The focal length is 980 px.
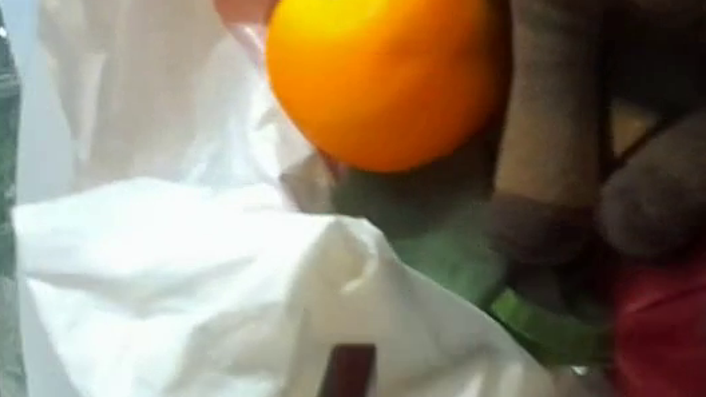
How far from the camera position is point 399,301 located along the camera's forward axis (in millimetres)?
274

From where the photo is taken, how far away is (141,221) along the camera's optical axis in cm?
29.3

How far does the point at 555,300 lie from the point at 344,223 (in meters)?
0.069

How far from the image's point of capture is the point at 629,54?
268 millimetres

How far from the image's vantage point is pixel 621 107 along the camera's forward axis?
27.1 centimetres

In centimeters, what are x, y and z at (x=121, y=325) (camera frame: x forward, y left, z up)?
(27.7, 6.3, -3.5)

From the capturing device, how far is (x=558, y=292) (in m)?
0.284

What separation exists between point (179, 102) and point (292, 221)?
10.6 centimetres

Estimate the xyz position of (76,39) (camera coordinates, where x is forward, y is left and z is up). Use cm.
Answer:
(35.0, 9.3, 5.4)

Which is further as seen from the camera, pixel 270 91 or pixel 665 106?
pixel 270 91

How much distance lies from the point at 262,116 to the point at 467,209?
0.081m

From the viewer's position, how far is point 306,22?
0.968ft

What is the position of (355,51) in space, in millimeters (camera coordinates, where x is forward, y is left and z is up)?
(289, -1, 43)

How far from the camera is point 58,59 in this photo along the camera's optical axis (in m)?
0.349

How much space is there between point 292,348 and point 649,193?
104mm

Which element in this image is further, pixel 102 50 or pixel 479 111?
pixel 102 50

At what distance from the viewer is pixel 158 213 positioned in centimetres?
29.4

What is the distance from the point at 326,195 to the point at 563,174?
90 mm

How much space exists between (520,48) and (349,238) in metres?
0.071

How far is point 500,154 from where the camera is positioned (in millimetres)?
304
